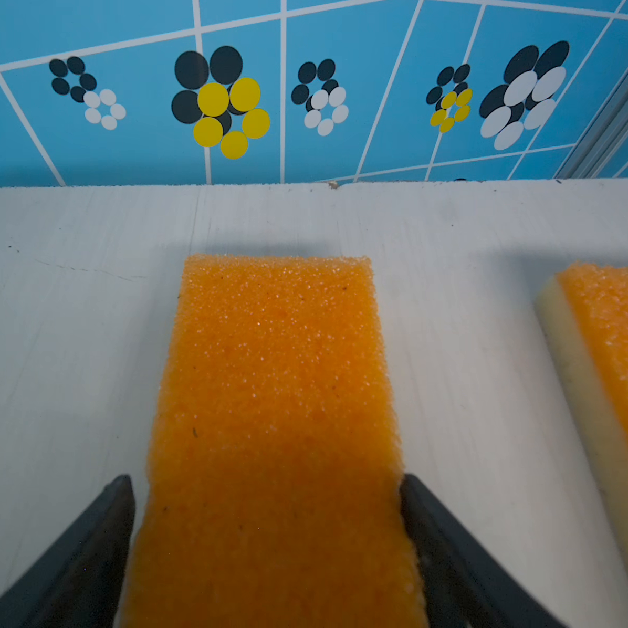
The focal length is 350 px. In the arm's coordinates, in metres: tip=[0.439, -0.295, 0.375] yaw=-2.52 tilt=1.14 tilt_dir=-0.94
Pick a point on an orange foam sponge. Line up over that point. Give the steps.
Orange foam sponge: at (274, 541)
Going straight down, the gripper lands at: (259, 494)
Offset right in the picture ≈ 0.003 m
Offset up in the picture ≈ -0.011 m
Picture right, in the arm's axes = (cos(yaw), sin(yaw)) = (cos(-2.52), sin(-2.52)) = (-0.813, -0.582)
Picture up, in the arm's axes = (-sin(yaw), cos(yaw)) = (0.582, -0.813)
Move = offset right * picture right + offset up * picture up = 0.003 * (-0.813, -0.582) + (-0.011) * (0.582, -0.813) = (-0.009, 0.007) m
Target = tip + move = (0.439, -0.295) + (-0.009, 0.007) = (0.430, -0.288) m
Distance to move = sqrt((-0.009)^2 + 0.007^2) = 0.011 m
Lined up before the move (within 0.02 m)? 0.011 < 0.02, so yes
